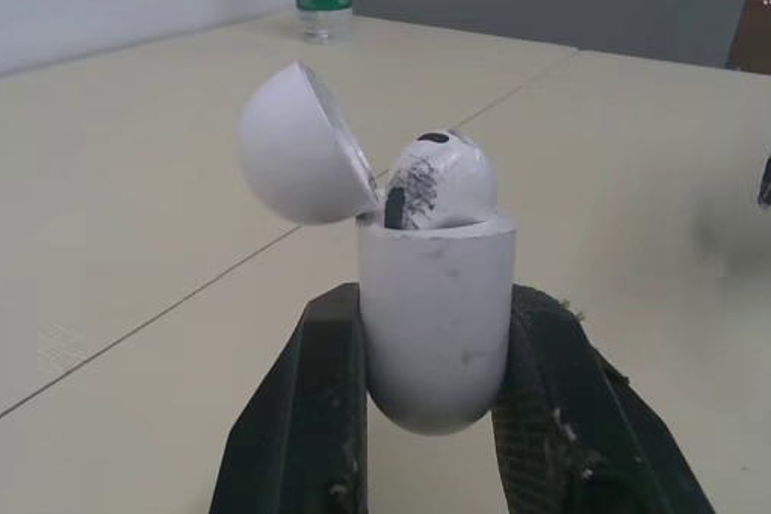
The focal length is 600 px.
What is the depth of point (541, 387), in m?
0.066
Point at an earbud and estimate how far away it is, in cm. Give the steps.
Location: (442, 188)
Edges: (390, 180), (495, 180)
Apparent size = 495 - 390 = 105 px
Real size ≈ 1.3 cm
Distance from the camera = focal length · real size / apparent size = 600 · 1.3 / 105 = 7.4 cm
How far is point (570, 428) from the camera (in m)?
0.063
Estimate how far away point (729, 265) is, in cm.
28.3
